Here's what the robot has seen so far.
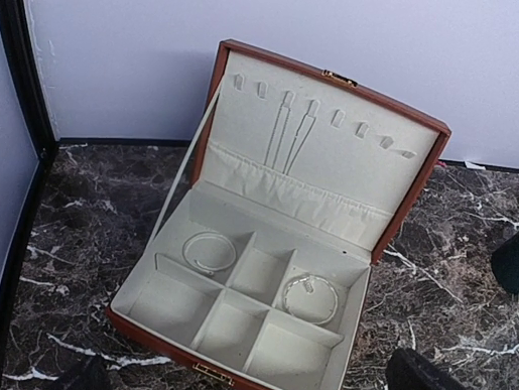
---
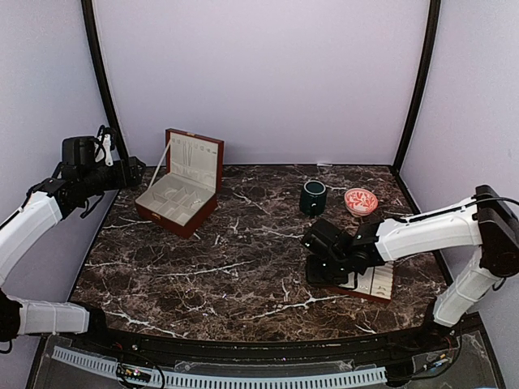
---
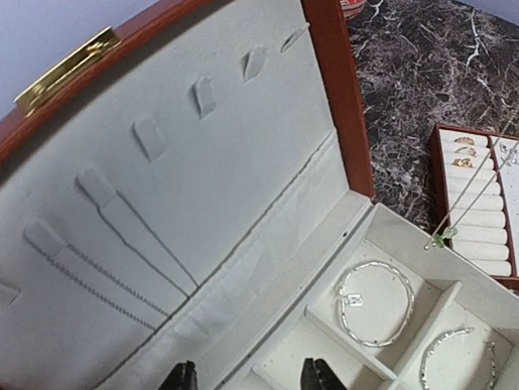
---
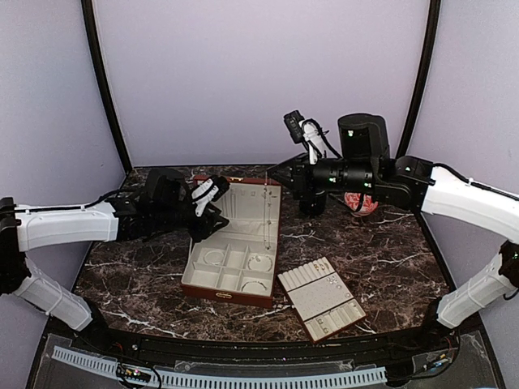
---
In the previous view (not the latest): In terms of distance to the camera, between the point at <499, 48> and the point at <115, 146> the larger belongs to the point at <499, 48>.
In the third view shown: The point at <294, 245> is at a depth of 214 millimeters.
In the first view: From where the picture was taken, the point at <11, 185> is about 403 millimeters away.
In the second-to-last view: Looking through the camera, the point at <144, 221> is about 129 millimeters away.
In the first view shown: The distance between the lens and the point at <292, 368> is 335 millimeters.
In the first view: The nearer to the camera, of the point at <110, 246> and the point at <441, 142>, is the point at <441, 142>.
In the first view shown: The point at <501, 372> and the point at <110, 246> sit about 557 millimeters from each other.
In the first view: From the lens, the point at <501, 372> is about 362 millimeters away.
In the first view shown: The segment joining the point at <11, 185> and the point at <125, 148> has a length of 184 millimeters.
